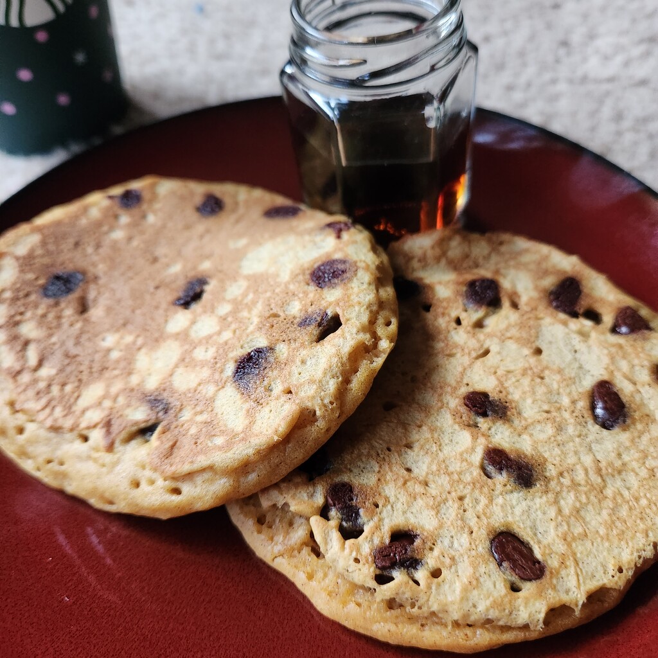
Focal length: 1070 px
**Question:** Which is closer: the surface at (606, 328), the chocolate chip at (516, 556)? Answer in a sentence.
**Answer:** The chocolate chip at (516, 556) is nearer.

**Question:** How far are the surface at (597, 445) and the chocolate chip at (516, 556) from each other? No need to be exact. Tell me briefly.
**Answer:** About 31 mm apart.

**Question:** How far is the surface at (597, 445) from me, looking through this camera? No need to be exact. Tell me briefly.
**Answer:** Roughly 221 mm.

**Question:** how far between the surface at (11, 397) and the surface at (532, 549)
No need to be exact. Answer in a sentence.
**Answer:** It comes to 116 mm.

